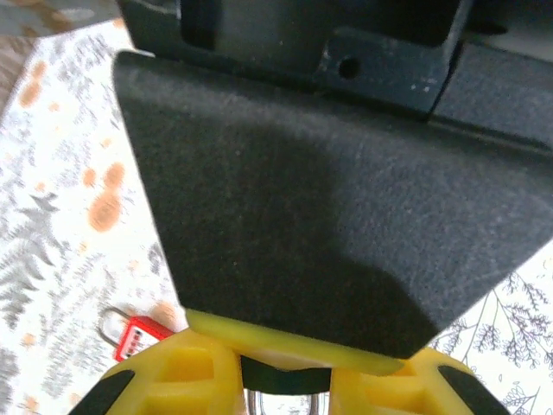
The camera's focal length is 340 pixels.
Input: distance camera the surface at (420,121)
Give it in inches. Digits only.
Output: 1.7
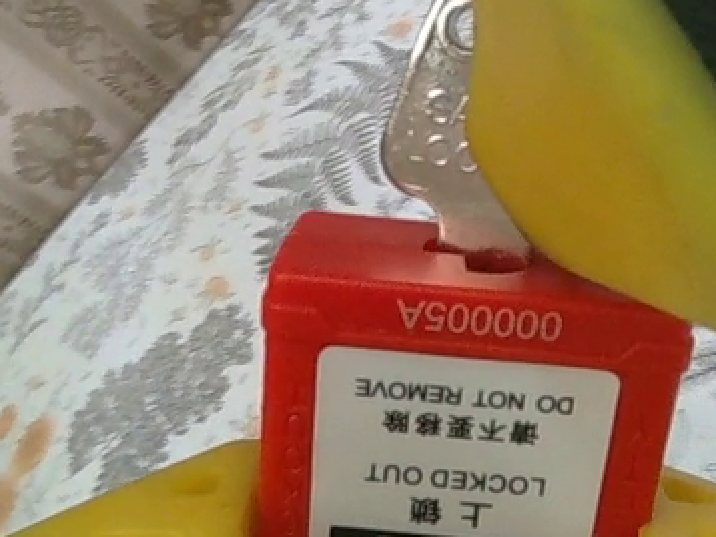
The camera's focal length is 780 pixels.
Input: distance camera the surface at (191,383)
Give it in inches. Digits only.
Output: 16.3
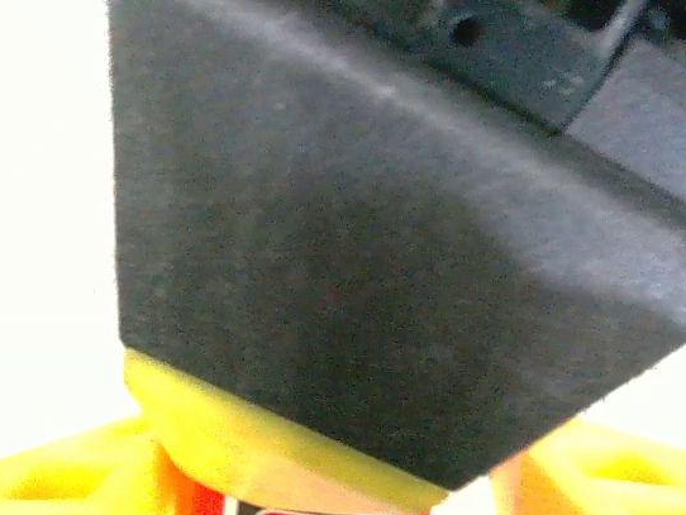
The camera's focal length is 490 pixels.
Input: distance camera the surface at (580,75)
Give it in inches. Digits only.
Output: 1.5
